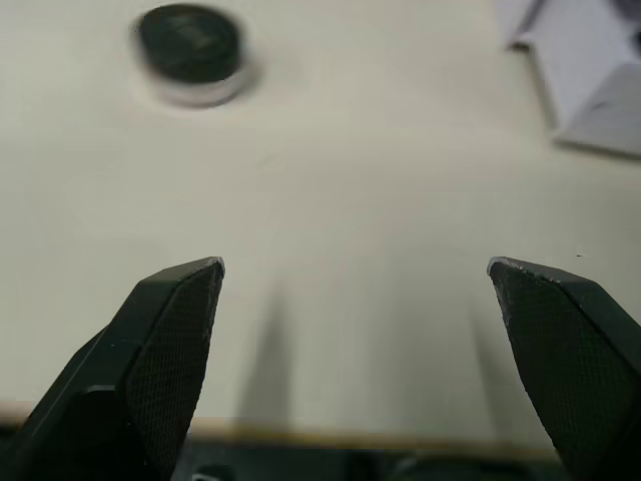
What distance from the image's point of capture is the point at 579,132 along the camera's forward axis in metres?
0.199

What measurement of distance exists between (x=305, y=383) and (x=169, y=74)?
144 mm

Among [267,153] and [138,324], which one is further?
[267,153]

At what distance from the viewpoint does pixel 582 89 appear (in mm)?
190

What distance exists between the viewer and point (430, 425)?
12.7 cm

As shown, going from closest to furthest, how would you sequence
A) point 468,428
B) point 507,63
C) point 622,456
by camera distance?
point 622,456
point 468,428
point 507,63

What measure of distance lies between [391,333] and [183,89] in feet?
0.456

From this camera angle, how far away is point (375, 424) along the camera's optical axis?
0.127 meters

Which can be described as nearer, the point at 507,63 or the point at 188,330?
the point at 188,330

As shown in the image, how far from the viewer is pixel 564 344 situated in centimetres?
7.1

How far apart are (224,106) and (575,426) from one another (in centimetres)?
18.9

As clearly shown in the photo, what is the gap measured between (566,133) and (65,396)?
9.16 inches

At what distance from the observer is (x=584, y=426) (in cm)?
6.5

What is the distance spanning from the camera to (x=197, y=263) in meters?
0.096

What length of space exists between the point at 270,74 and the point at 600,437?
8.32 inches

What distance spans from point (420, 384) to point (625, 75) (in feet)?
0.535

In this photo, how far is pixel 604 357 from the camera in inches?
2.40

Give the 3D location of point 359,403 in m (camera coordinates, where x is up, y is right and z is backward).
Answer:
(-0.055, 0.013, -0.130)

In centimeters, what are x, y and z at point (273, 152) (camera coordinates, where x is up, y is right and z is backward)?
(4.0, -2.1, -18.5)

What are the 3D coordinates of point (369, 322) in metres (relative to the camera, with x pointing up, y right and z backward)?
(-0.031, 0.018, -0.146)

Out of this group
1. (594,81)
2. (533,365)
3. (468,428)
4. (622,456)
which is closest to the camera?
(622,456)

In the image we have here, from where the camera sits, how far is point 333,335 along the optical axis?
14.2 centimetres
